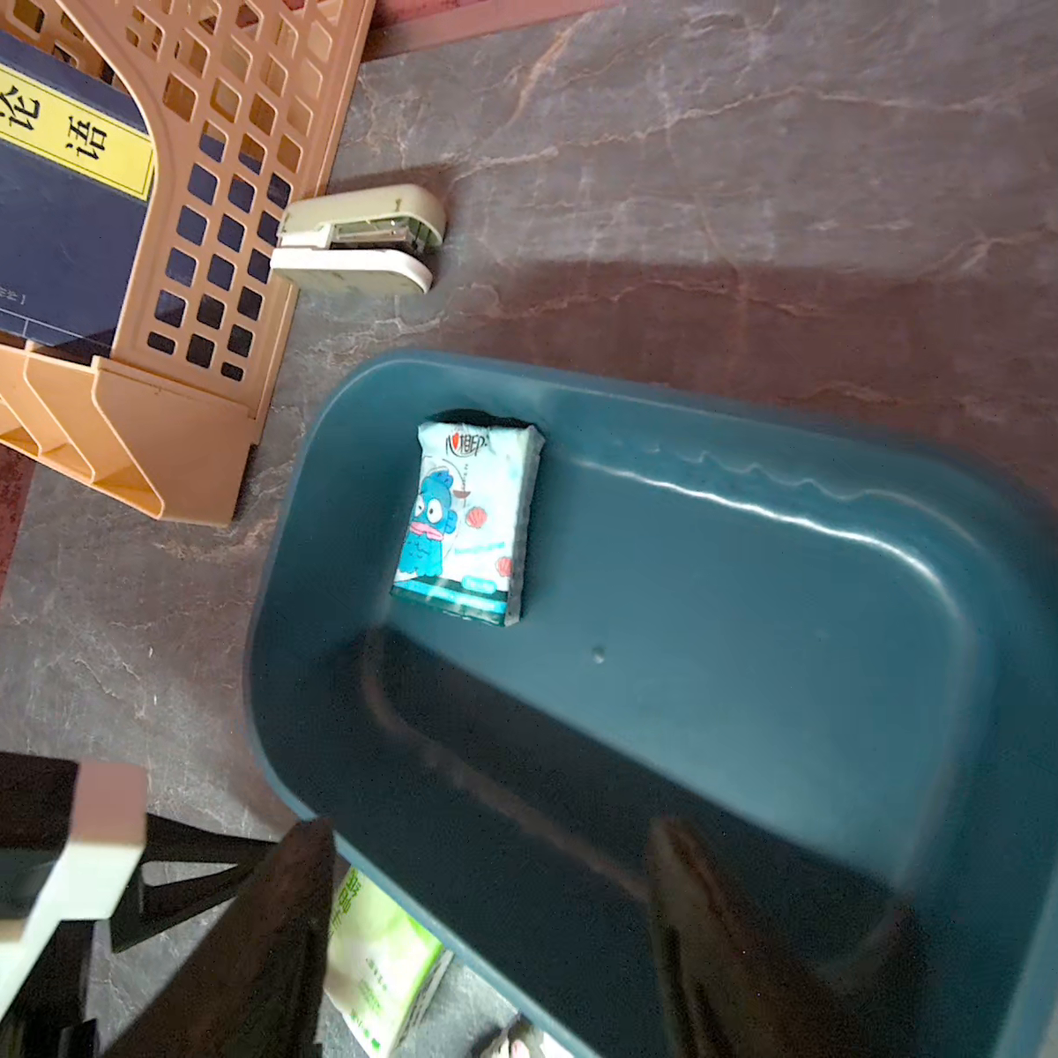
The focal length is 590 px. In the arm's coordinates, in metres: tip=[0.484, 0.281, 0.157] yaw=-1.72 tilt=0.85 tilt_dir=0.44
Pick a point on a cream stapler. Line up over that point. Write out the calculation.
Cream stapler: pixel (361, 237)
Going straight down, the gripper lands at: (690, 750)
Offset right in the image ≈ -0.144 m
Offset up in the image ≈ 0.223 m
Image right, in the arm's axes = (cos(yaw), sin(yaw)) = (cos(-1.72), sin(-1.72)) = (-0.149, -0.989)
Image up, in the arm's axes = (-sin(yaw), cos(yaw)) = (0.989, -0.149)
Move = offset right * image right + offset up * image up = -0.144 * (-0.149, -0.989) + 0.223 * (0.989, -0.149) = (0.242, 0.109) m
New position = tip + move = (0.484, 0.281) + (0.242, 0.109) = (0.726, 0.390) m
Distance to move = sqrt(0.242^2 + 0.109^2) = 0.265 m
Lined up already (within 0.02 m)? 0.265 >= 0.02, so no
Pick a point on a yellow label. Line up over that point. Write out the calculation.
Yellow label: pixel (45, 119)
Going straight down, the gripper lands at: (690, 750)
Offset right in the image ≈ -0.267 m
Offset up in the image ≈ 0.271 m
Image right, in the arm's axes = (cos(yaw), sin(yaw)) = (cos(-1.72), sin(-1.72)) = (-0.149, -0.989)
Image up, in the arm's axes = (-sin(yaw), cos(yaw)) = (0.989, -0.149)
Move = offset right * image right + offset up * image up = -0.267 * (-0.149, -0.989) + 0.271 * (0.989, -0.149) = (0.308, 0.224) m
New position = tip + move = (0.484, 0.281) + (0.308, 0.224) = (0.792, 0.505) m
Distance to move = sqrt(0.308^2 + 0.224^2) = 0.381 m
Lined up already (within 0.02 m)? 0.381 >= 0.02, so no
